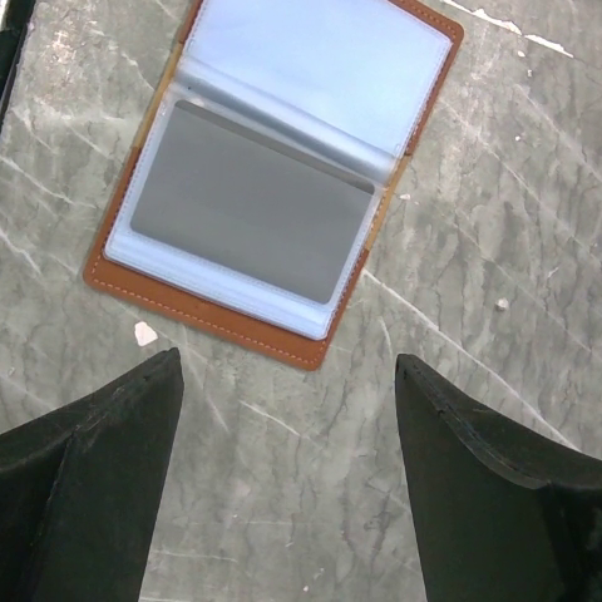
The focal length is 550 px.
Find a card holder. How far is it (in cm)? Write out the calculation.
Pixel: (282, 126)
Endpoints: (153, 103), (388, 198)
Size in the image = √((388 − 153)² + (198 − 103)²) = 253 px
Physical size ≈ 10.1 cm
Distance from the camera = focal length × physical size ÷ size in the image = 550 × 10.1 ÷ 253 = 22.0 cm
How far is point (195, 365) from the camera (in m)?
0.23
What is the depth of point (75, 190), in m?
0.21
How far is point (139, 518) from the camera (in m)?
0.11
